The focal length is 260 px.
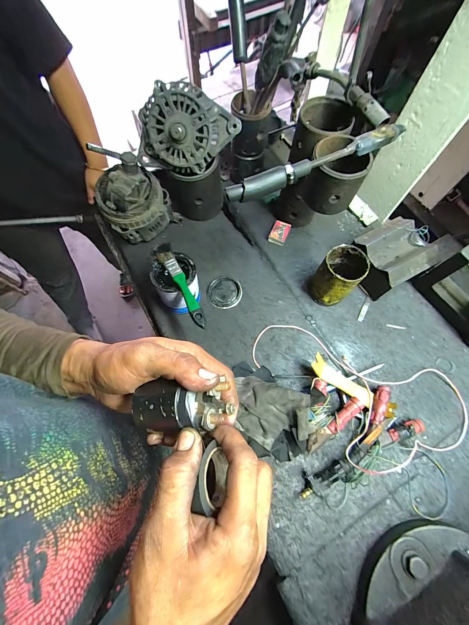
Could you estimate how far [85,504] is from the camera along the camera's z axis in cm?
22.0

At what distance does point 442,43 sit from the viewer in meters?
0.470

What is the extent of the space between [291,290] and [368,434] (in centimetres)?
30.2

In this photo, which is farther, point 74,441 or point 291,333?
point 291,333

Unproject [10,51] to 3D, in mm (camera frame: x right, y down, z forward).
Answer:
(-499, -581, 581)

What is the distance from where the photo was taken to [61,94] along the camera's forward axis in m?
0.646

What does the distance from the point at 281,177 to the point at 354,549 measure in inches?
22.60

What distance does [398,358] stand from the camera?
0.516 m

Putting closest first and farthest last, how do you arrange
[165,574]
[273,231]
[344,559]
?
[165,574] → [344,559] → [273,231]

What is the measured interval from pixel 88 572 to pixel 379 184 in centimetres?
92.0

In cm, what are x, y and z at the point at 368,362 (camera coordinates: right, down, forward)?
(26.2, 9.8, 51.1)

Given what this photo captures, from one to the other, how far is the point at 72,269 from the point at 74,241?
2.216 ft

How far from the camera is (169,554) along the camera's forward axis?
6.18 inches

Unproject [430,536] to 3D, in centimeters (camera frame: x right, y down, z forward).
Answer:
(29.3, 33.6, 39.1)

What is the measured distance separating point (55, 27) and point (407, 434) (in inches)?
41.85

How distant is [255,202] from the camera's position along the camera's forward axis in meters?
0.676

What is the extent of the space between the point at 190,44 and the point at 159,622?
2948 mm

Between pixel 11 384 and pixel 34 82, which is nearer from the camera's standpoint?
pixel 11 384

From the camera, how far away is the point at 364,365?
50.9 cm

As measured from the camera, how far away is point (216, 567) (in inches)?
6.08

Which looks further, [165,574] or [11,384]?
[11,384]

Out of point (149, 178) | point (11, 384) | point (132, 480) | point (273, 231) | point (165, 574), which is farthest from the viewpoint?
point (273, 231)

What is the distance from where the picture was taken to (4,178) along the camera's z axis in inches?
27.56
